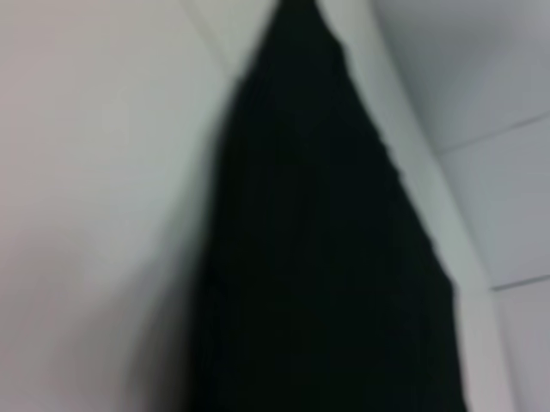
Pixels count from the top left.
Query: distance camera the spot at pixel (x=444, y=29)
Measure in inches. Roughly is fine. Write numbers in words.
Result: thirty-five inches
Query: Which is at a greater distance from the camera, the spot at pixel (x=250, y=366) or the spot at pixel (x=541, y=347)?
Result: the spot at pixel (x=541, y=347)
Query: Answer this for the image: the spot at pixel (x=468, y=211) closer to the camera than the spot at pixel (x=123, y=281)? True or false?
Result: false
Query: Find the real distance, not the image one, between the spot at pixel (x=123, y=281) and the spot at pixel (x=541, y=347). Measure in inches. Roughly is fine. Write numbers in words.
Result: forty-one inches
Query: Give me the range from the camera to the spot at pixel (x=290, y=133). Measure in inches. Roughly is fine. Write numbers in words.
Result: fifteen inches
